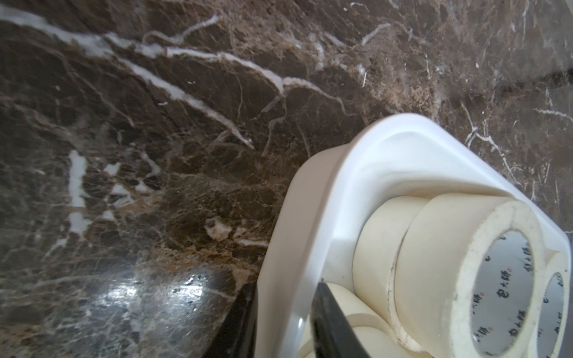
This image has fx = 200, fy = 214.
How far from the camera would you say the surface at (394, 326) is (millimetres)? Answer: 131 mm.
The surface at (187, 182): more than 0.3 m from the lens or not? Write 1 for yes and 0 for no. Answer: 0
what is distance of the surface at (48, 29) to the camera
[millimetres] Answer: 93 mm.
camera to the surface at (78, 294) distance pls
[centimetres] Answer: 10.3 cm.
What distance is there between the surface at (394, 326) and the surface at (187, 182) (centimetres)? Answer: 15.8 cm.
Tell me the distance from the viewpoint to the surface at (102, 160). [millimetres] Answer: 104 mm.
